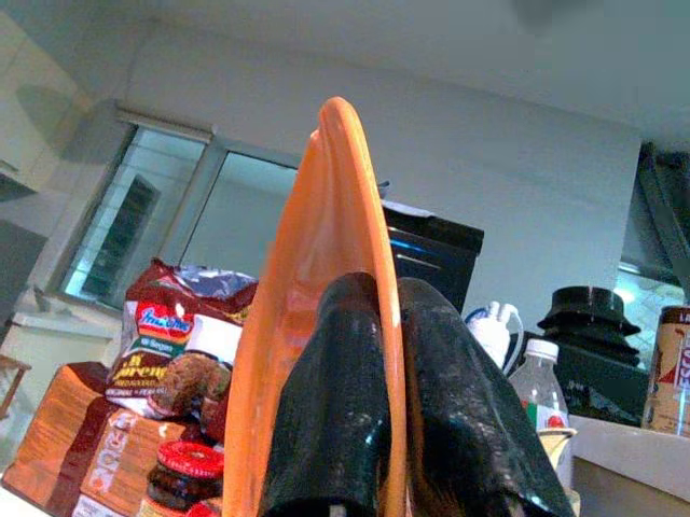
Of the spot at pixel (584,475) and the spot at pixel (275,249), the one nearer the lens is the spot at pixel (275,249).
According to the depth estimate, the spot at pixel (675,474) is 277 millimeters from the camera.
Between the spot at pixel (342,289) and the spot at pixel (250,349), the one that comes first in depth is the spot at pixel (342,289).
